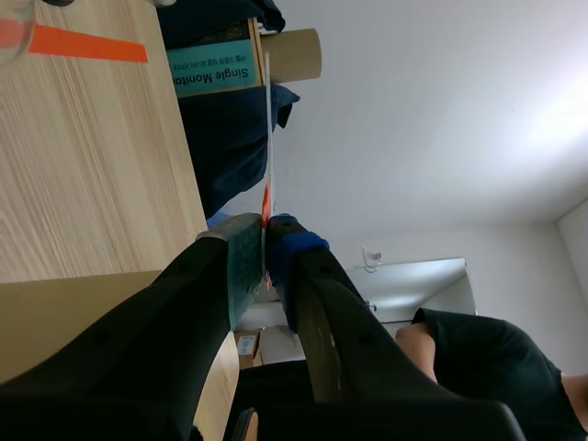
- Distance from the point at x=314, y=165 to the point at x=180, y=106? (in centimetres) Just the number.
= 120.6
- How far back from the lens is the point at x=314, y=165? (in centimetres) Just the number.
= 169.6
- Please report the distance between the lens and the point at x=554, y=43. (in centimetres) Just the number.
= 107.4
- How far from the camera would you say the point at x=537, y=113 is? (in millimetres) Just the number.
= 1370
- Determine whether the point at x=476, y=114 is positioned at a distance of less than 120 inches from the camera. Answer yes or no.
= Yes
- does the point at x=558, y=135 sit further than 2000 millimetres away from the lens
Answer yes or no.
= No
